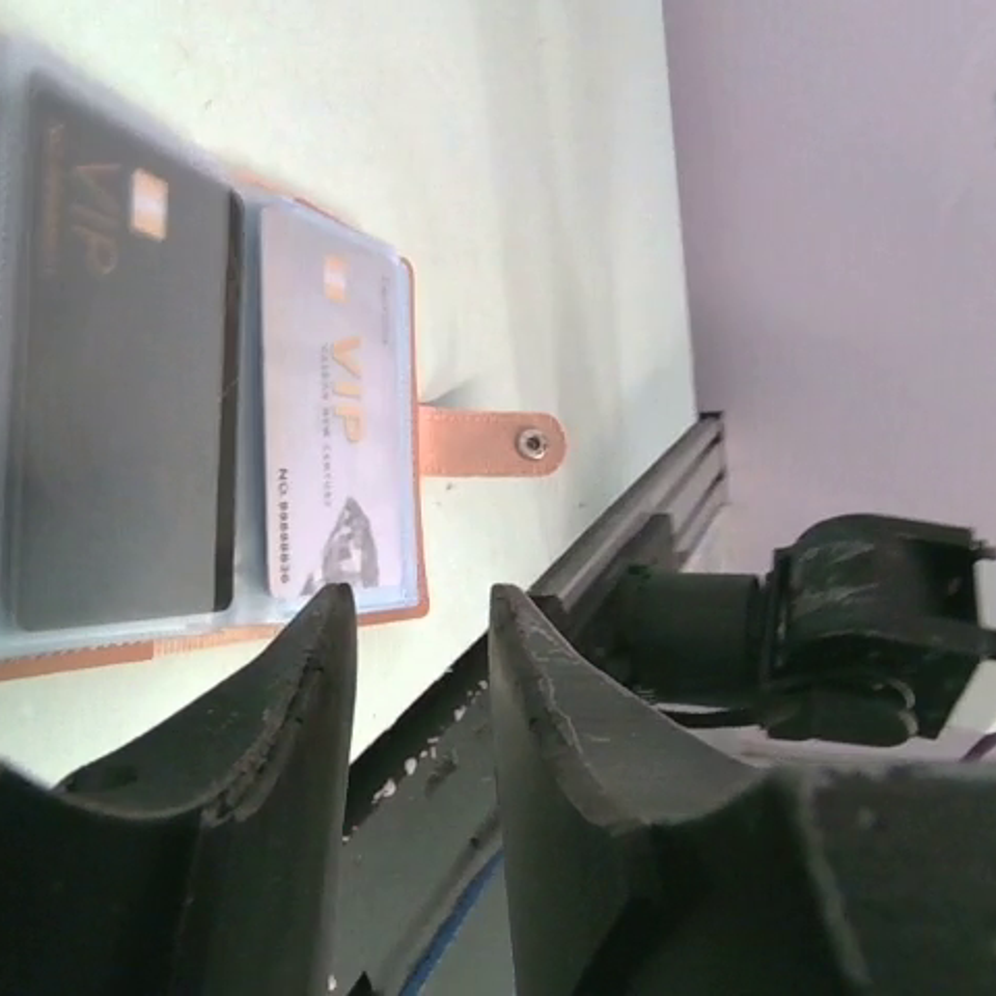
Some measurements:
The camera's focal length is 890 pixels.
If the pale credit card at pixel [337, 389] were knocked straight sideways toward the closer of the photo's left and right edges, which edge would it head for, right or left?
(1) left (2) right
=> 1
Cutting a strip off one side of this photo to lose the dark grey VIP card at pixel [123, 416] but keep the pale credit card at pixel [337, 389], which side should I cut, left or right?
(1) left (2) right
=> 1
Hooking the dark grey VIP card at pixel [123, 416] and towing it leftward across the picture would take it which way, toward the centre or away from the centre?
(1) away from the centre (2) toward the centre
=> 1
